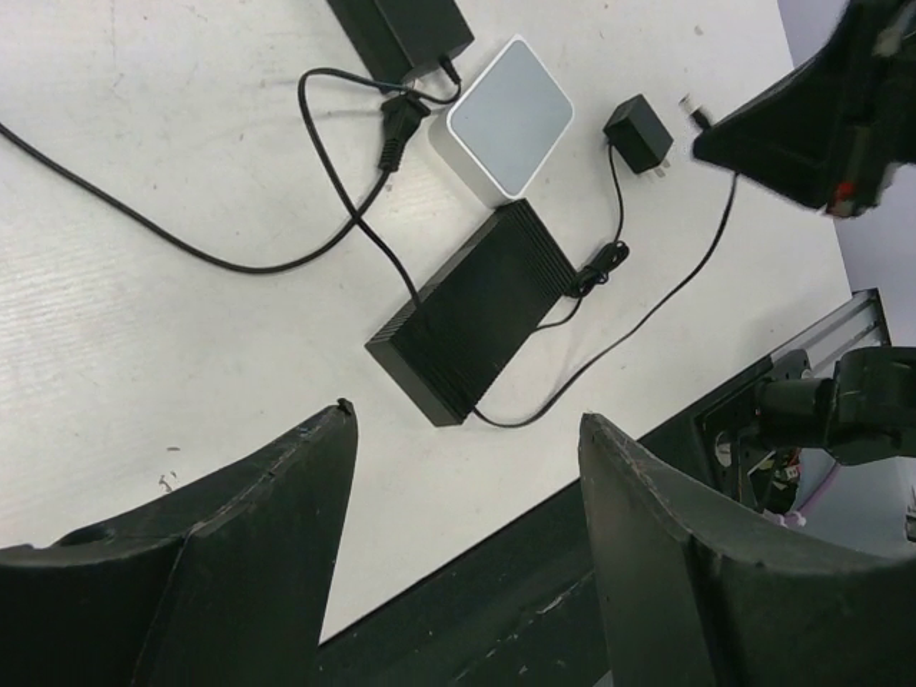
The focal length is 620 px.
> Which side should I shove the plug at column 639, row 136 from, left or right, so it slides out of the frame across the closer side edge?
Left.
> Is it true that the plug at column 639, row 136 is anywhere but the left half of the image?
Yes.
